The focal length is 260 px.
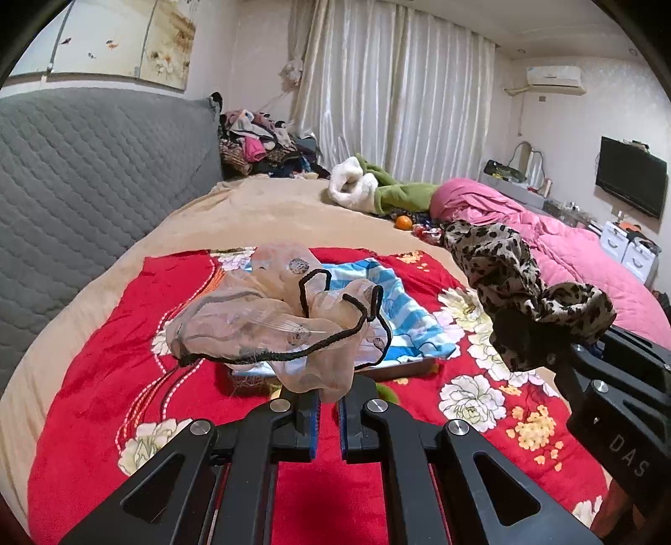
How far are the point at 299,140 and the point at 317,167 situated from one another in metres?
0.376

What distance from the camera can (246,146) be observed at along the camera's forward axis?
152.3 centimetres

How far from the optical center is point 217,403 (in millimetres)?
285

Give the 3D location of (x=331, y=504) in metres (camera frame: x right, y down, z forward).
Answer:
(-0.001, 0.218, 0.192)

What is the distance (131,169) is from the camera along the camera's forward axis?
2.045ft

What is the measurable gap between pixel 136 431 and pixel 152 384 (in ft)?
0.248

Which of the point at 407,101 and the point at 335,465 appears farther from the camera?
the point at 407,101

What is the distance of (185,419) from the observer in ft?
0.818

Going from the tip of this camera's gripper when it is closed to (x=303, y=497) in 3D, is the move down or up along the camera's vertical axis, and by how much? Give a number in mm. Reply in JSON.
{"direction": "down", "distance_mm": 178}

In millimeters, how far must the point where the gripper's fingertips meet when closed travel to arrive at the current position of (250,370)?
201

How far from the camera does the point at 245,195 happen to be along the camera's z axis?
1.142m

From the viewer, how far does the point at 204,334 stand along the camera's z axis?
0.234 feet

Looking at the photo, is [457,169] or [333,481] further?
[457,169]

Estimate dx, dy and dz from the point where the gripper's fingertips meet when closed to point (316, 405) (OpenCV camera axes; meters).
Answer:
(-0.005, 0.004, -0.053)

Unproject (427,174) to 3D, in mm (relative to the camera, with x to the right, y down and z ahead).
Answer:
(1057, -1254, 2542)

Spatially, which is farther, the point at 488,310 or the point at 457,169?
the point at 457,169

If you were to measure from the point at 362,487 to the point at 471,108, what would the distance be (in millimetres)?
3319

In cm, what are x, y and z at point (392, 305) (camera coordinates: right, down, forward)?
(11.2, 3.4, 47.2)

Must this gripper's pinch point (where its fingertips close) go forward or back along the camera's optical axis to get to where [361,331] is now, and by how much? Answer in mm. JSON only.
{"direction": "back", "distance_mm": 41}

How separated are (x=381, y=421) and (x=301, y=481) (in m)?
0.222

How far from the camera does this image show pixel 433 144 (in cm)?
235.2

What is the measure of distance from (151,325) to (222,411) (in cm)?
19.6

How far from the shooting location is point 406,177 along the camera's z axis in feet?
8.332

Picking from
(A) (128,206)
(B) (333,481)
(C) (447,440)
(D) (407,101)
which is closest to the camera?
(C) (447,440)

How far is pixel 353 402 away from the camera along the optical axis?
8.1cm

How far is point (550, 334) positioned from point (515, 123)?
3.655 meters

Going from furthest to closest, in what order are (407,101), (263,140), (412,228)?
(407,101) → (263,140) → (412,228)
